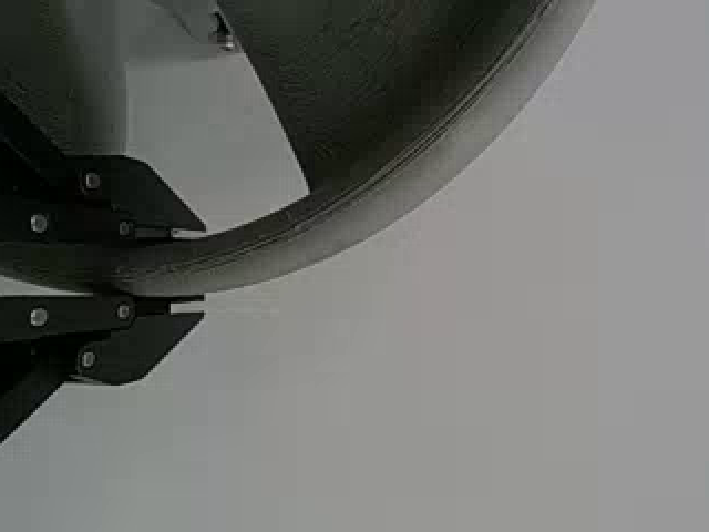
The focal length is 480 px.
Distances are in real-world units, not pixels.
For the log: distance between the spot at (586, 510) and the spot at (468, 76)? Around 9 in.
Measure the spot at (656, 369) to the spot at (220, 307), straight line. My estimate is 9 in.
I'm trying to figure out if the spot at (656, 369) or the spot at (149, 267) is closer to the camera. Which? The spot at (149, 267) is nearer the lens.
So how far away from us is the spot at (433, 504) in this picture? The depth is 9 in.
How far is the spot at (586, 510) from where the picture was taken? It's 9 in away.
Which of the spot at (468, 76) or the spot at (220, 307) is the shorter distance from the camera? The spot at (468, 76) is nearer the lens.
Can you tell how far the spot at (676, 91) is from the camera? Maybe 10 in.
